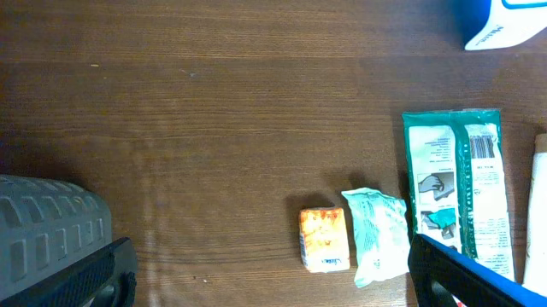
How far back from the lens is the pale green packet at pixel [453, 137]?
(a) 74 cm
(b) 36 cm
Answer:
(b) 36 cm
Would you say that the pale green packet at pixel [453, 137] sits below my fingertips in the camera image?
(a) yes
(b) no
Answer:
(b) no
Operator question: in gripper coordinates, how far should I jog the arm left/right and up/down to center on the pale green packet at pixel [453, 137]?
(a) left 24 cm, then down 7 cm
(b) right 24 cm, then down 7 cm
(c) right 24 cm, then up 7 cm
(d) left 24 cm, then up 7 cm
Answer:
(b) right 24 cm, then down 7 cm
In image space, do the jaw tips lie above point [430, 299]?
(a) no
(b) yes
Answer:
(b) yes
